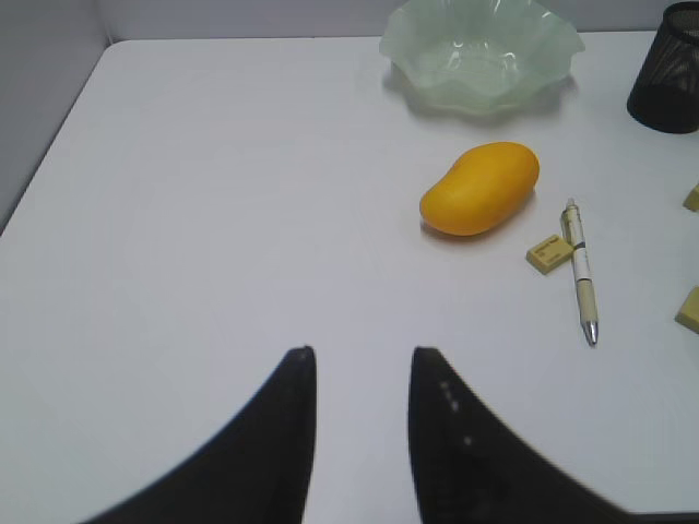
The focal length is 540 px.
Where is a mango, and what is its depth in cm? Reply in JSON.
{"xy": [494, 177], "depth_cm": 43.7}
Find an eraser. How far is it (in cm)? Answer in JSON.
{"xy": [547, 255], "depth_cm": 43.2}
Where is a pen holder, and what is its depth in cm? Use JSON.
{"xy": [663, 100], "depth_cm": 53.0}
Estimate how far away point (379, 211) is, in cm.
48.4
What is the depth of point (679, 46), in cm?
49.1
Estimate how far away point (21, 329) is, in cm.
40.8
